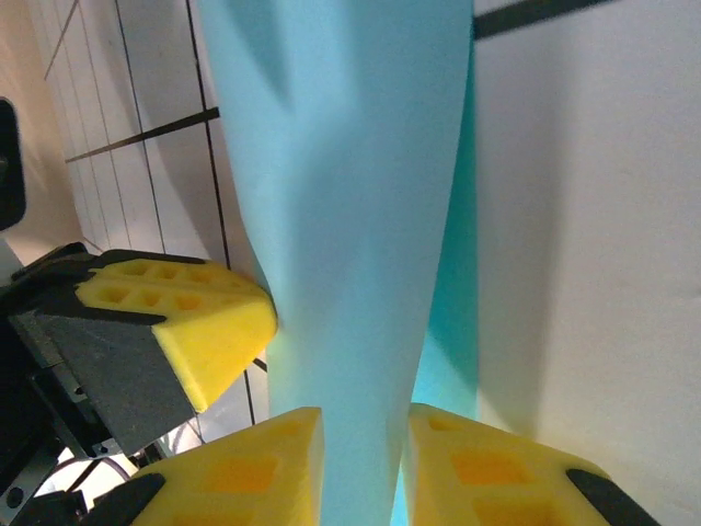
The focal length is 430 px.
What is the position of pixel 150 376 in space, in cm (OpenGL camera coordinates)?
(-6.1, -3.3, -13.2)

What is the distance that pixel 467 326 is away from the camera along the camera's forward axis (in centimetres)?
8.8

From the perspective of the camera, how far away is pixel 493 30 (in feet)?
0.228

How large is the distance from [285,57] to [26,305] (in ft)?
0.370

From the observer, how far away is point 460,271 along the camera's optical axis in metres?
0.086

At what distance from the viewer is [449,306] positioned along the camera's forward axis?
0.090 meters

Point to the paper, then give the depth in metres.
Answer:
(340, 164), 0.105 metres

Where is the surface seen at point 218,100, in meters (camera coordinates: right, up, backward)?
(-0.046, 0.058, -0.150)

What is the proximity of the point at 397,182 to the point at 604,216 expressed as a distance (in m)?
0.041

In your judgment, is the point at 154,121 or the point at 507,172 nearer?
the point at 507,172

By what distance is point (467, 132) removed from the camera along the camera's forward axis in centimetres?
7.8

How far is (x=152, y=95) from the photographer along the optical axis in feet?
0.703

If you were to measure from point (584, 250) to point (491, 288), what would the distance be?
1.9 cm

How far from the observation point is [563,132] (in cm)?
6.4

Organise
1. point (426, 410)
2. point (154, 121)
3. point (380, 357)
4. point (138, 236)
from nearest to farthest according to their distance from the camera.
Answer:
point (426, 410)
point (380, 357)
point (154, 121)
point (138, 236)

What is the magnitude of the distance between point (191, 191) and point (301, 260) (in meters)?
0.097

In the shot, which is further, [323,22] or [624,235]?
[323,22]

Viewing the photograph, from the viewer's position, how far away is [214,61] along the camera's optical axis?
0.144 meters
